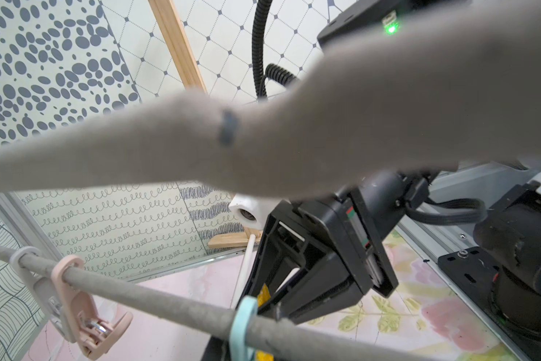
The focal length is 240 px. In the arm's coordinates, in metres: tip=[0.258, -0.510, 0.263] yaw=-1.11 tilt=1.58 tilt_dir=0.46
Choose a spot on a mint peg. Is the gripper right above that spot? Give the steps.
Mint peg: at (238, 341)
Spot straight below the gripper: below the picture
Error right in the picture: about 0.004 m
Error up in the picture: about -0.022 m (as if seen from straight overhead; perspective puts the point's pixel above the landing spot)
Picture right, in the arm's axes = (cos(yaw), sin(yaw)) = (cos(-1.11), sin(-1.11)) = (0.445, -0.896)
Picture up, in the arm's axes = (-sin(yaw), cos(yaw)) = (0.896, 0.445)
Move = error right * picture right + error up * picture up = 0.004 * (0.445, -0.896) + (-0.022) * (0.896, 0.445) = (-0.018, -0.013) m
New position = tip + move = (0.258, -0.510) + (-0.018, -0.013) = (0.240, -0.523) m
Length of the move = sqrt((-0.018)^2 + (-0.013)^2) = 0.022 m
Lined up (within 0.02 m)? 0.022 >= 0.02, so no
